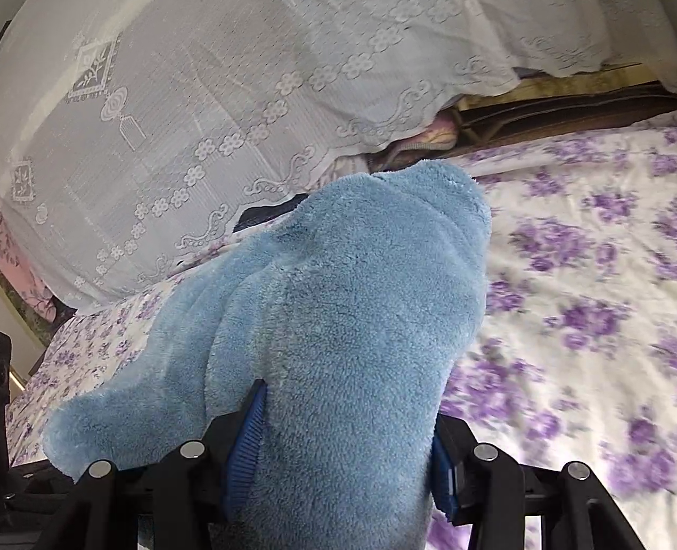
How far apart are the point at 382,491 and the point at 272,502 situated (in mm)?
34

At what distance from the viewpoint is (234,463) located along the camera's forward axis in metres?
0.073

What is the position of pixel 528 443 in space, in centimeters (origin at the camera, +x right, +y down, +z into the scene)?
(9.8, 8.4, 13.1)

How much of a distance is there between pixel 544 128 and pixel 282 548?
1.908 feet

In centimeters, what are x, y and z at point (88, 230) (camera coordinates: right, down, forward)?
(-67.4, -13.9, 69.6)

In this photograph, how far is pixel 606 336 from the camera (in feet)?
0.500

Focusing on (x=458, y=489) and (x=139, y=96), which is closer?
(x=458, y=489)

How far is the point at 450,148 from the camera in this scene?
0.513m

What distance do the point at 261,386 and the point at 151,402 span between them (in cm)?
6.3

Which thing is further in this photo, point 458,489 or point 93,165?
point 93,165

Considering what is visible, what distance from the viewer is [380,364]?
0.098m

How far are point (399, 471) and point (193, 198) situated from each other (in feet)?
2.249

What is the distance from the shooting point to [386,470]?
3.08 inches

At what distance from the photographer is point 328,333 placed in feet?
0.356

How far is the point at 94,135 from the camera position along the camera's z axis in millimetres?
562

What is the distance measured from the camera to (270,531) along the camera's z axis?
0.245 feet

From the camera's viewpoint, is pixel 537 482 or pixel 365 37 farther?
pixel 365 37

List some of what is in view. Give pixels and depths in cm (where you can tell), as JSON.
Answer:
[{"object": "white lace curtain", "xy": [190, 129]}, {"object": "fleece garment", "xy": [339, 315], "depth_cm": 11.2}]
